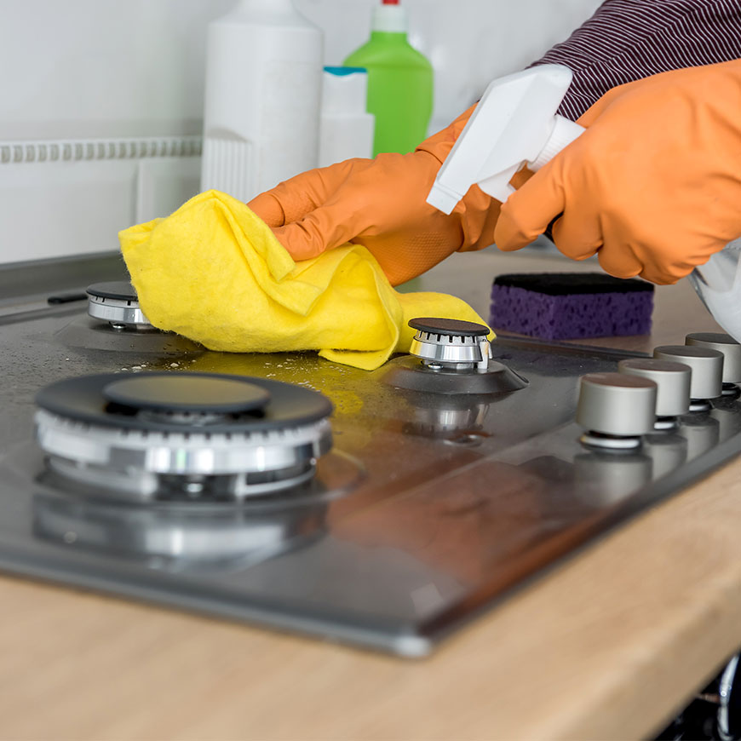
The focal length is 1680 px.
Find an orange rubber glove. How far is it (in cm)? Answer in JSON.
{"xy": [381, 209], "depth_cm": 101.2}
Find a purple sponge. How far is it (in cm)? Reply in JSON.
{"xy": [571, 305], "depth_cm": 110.9}
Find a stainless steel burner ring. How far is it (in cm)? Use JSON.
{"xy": [181, 458], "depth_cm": 67.9}
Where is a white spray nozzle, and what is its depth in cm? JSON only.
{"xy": [507, 134], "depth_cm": 85.7}
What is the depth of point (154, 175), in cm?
130.0
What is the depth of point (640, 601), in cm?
64.4
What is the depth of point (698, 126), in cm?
87.4
